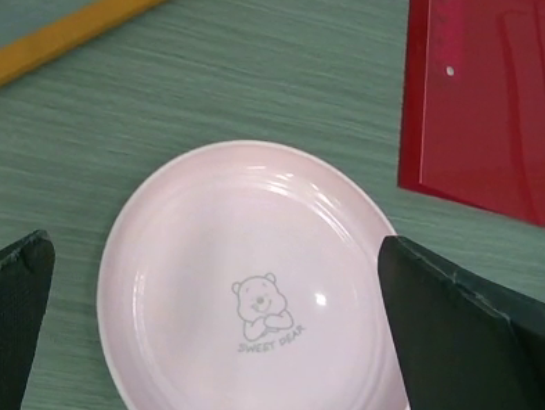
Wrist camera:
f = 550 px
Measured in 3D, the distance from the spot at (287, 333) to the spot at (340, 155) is 5.8 inches.
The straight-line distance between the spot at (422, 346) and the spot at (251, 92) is 12.2 inches.
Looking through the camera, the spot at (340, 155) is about 16.3 inches away.
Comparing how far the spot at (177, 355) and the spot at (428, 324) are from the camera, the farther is the spot at (177, 355).
